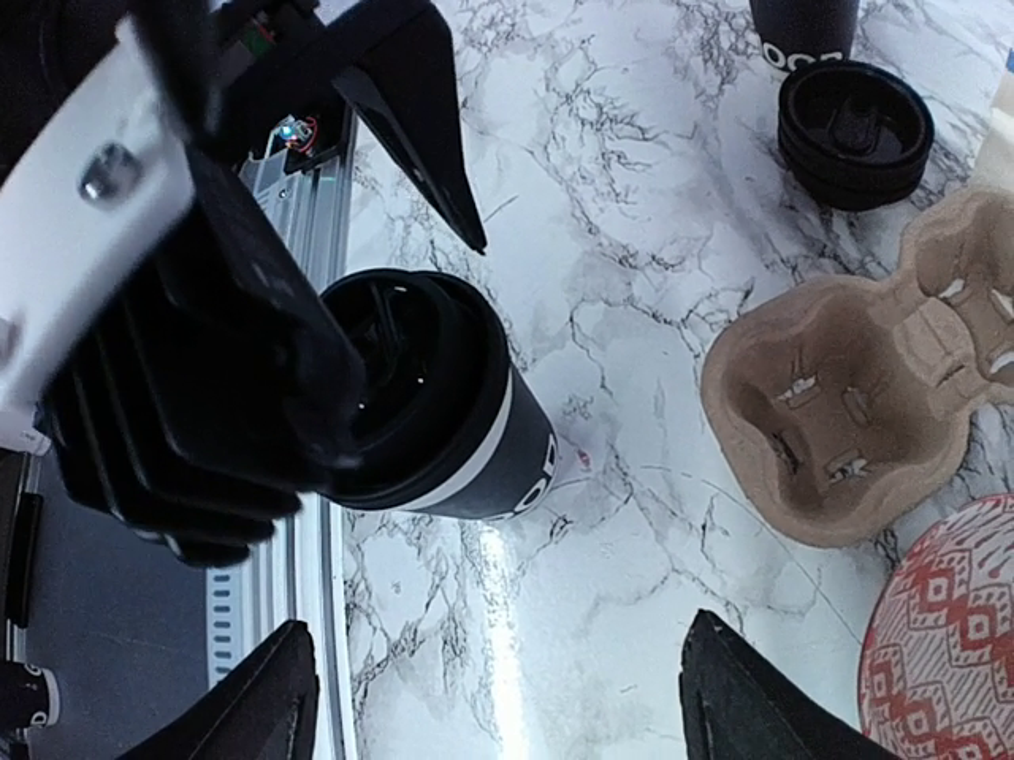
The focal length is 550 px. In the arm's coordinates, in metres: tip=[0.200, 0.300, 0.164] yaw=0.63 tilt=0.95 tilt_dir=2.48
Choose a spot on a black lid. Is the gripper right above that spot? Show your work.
Black lid: pixel (853, 125)
Going straight down, the gripper lands at: (621, 628)
Offset right in the image: about 0.170 m
Offset up in the image: about 0.232 m
Image right, in the arm's axes = (cos(yaw), sin(yaw)) = (cos(0.63), sin(0.63)) = (0.808, 0.589)
Image up, in the arm's axes = (-sin(yaw), cos(yaw)) = (-0.589, 0.808)
Move = offset right * image right + offset up * image up = 0.170 * (0.808, 0.589) + 0.232 * (-0.589, 0.808) = (0.001, 0.288) m
Goal = tip + move = (0.200, 0.300) + (0.001, 0.288) = (0.201, 0.588) m
Distance to move = sqrt(0.001^2 + 0.288^2) = 0.288 m
Lined up (within 0.02 m)? 0.288 >= 0.02, so no
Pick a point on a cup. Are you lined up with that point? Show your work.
Cup: pixel (800, 32)
Going straight down, the gripper lands at: (621, 628)
Offset right in the image: about 0.164 m
Offset up in the image: about 0.300 m
Image right, in the arm's axes = (cos(yaw), sin(yaw)) = (cos(0.63), sin(0.63)) = (0.808, 0.589)
Image up, in the arm's axes = (-sin(yaw), cos(yaw)) = (-0.589, 0.808)
Move = offset right * image right + offset up * image up = 0.164 * (0.808, 0.589) + 0.300 * (-0.589, 0.808) = (-0.044, 0.339) m
Goal = tip + move = (0.200, 0.300) + (-0.044, 0.339) = (0.156, 0.639) m
Distance to move = sqrt((-0.044)^2 + 0.339^2) = 0.342 m
Lined up (within 0.02 m)? 0.342 >= 0.02, so no
